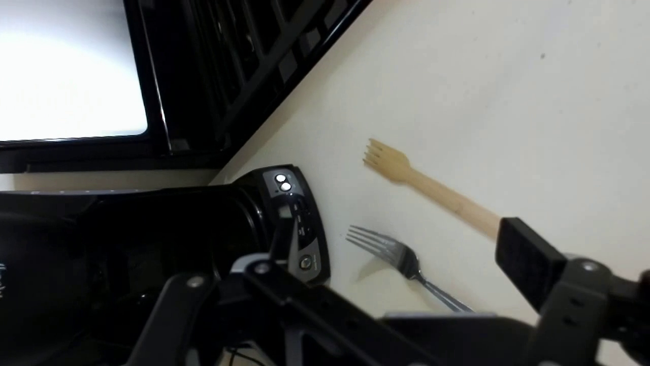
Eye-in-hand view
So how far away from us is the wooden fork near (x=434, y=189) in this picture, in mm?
Looks like 306mm.

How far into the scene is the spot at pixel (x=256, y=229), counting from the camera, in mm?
It's 419mm away.

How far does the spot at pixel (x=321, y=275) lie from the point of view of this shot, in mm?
406mm.

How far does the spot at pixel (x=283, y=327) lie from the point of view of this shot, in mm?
97mm from the camera.

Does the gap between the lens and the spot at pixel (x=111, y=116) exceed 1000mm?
Nope.

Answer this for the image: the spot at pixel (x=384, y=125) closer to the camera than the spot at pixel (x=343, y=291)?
Yep.

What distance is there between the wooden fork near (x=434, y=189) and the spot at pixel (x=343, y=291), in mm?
My estimate is 159mm.

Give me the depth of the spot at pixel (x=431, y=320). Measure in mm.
Its depth is about 94mm.

